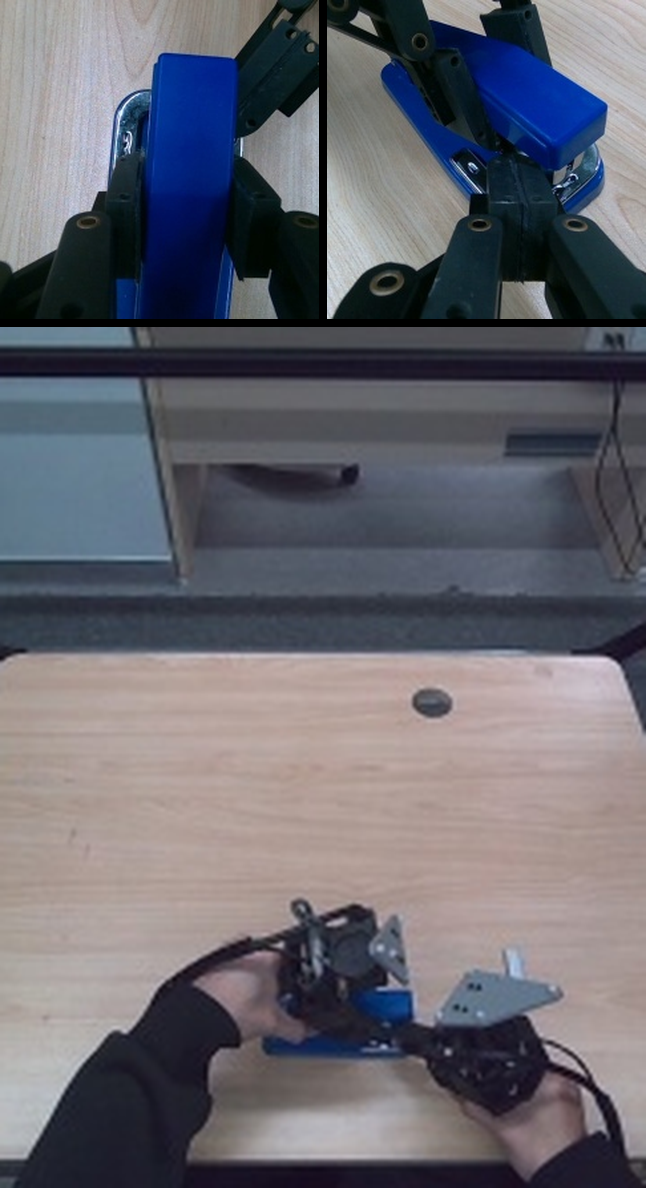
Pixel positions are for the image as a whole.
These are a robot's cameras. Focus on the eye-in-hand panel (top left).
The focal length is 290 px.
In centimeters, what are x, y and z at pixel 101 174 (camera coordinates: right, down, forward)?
(-2.7, 0.7, 13.2)

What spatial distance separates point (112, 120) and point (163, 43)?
0.04 m

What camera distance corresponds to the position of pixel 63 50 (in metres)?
0.14

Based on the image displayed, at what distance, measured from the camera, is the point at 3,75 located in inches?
5.34

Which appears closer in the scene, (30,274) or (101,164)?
(30,274)

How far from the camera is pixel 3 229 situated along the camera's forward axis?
0.13m

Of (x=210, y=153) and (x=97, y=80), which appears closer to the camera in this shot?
(x=210, y=153)

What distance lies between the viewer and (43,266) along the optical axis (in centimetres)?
6.5

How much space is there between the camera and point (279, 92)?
9.0cm

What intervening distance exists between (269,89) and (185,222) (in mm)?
50

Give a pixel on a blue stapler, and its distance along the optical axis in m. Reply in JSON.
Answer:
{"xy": [189, 165], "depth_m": 0.070}

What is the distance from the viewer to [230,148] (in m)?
0.07

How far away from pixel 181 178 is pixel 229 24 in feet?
0.34

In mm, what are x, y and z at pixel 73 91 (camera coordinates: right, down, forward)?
(-41, -33, 136)

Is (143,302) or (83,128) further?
(83,128)

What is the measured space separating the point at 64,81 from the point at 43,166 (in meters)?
0.04

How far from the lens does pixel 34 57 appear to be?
0.449 ft

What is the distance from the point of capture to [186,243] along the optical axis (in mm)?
71
